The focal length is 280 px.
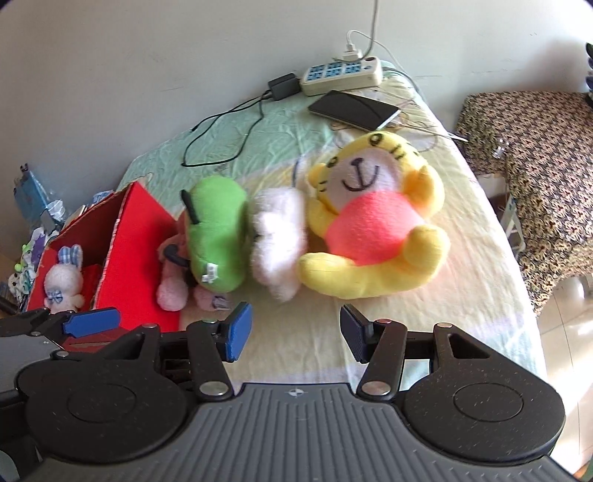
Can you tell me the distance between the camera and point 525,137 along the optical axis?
42.1 centimetres

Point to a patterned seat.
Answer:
(537,156)

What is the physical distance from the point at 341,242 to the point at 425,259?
7.6 centimetres

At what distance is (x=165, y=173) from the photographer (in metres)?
0.56

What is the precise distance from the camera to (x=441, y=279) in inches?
9.56

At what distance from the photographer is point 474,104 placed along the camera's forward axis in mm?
522

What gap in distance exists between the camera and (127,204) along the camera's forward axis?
0.949 feet

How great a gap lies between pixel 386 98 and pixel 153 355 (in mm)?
501

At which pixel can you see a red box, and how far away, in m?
(137, 245), 0.293 m

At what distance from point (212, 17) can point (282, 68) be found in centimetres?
21.0

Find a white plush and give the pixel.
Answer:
(278, 241)

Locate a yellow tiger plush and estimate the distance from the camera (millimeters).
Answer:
(374, 226), 222 millimeters

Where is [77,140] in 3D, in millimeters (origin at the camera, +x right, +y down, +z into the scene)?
(-688, -314, 616)

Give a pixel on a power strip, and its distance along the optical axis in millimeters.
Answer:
(341, 76), 465 millimeters

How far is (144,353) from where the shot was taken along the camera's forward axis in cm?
6.6

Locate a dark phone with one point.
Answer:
[354, 110]

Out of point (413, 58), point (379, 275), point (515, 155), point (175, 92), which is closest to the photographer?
point (379, 275)

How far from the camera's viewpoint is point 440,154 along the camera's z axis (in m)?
0.32

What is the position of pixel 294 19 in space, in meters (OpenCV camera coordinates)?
(-0.008, -0.476, 0.455)

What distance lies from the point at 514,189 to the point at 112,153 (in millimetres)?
1057

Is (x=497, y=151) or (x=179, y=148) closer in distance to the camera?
(x=497, y=151)

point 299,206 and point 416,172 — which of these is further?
point 299,206

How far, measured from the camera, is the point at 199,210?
27.3 cm
